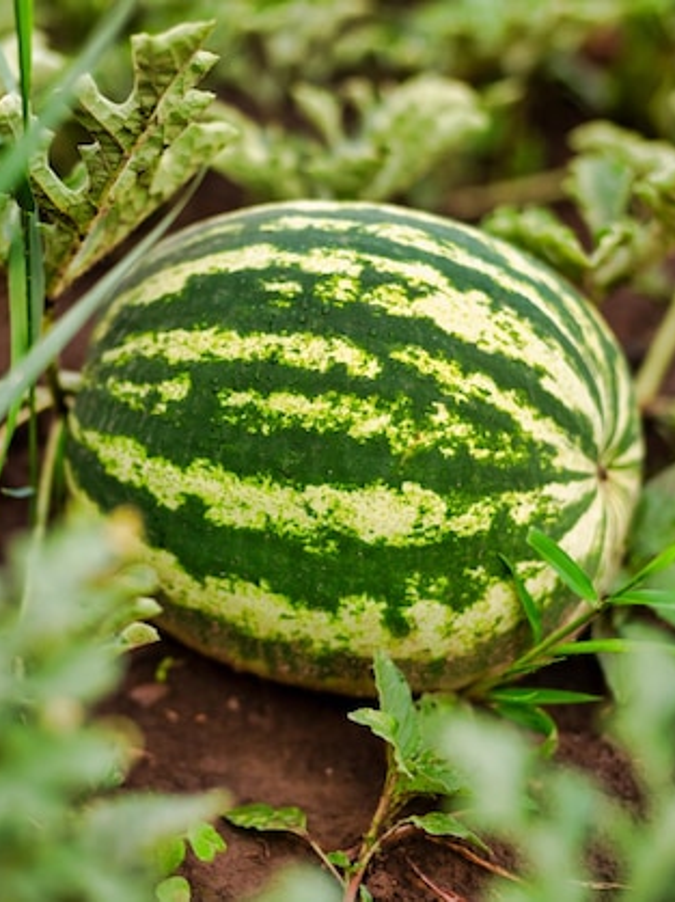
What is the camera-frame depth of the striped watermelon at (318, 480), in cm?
93.2
